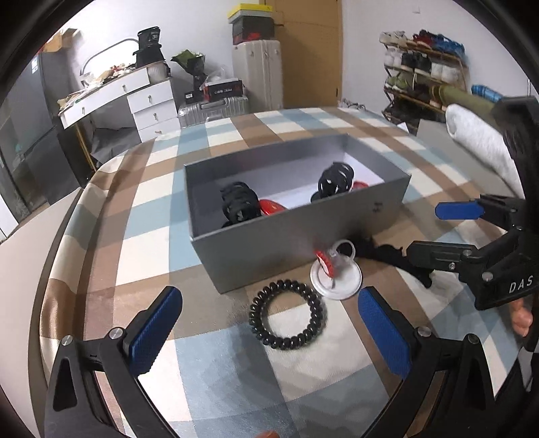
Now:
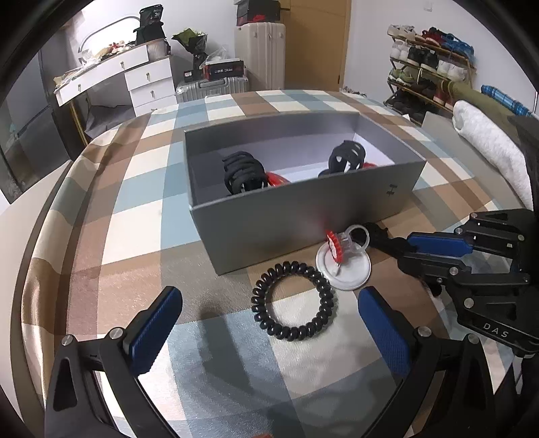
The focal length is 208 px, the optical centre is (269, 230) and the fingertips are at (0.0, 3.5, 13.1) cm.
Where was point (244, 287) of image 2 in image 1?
[243, 304]
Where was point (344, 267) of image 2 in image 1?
[337, 280]
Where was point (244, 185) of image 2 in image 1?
[241, 212]
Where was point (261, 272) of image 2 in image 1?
[257, 290]
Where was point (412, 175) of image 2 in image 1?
[398, 190]
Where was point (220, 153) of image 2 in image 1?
[218, 183]
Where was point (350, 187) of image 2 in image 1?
[338, 209]
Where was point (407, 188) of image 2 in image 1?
[394, 203]
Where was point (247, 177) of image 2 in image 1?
[243, 206]
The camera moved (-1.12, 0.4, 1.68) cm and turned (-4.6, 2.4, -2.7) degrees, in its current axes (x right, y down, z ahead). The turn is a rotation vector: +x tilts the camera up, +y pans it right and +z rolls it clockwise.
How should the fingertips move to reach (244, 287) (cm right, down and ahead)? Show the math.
Match in image 1: (243, 304)
Lens distortion: small
Without the rotation = (243, 304) rotated by (4.6, -2.4, 2.7) degrees = (232, 285)
Shift in x = 232 − 244 = -12 px
Pixels from centre = 232 − 269 = -37 px
Depth = (focal length × move right − pixels from centre × move ahead) / shift = (208 × (-1.12) − (-37) × 1.68) / (-12) = (-232.96 − (-62.16)) / (-12) = -170.8 / (-12) = 14.2 cm
Right of the camera = (x − centre x) × depth / focal length = (244 − 269) × 14.2 / 208 = -1.7 cm
Down from the camera = (y − centre y) × depth / focal length = (287 − 230) × 14.2 / 208 = 3.9 cm
Offset = (right, down, depth) − fingertips = (-1.7, 3.9, 14.2) − (0.0, 3.5, 13.1) = (-1.7, 0.4, 1.1) cm
If I closed now, would that point be between the fingertips? maybe
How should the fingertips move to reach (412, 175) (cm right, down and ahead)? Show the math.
Match in image 1: (398, 190)
Lens distortion: too large to triangulate
Estimated depth ≈ 13.5 cm
Right of the camera ≈ 11.6 cm
Down from the camera ≈ -4.5 cm
Offset = (right, down, depth) − fingertips = (11.6, -4.5, 13.5) − (0.0, 3.5, 13.1) = (11.6, -8.0, 0.4) cm
If I closed now, would that point be between the fingertips? no
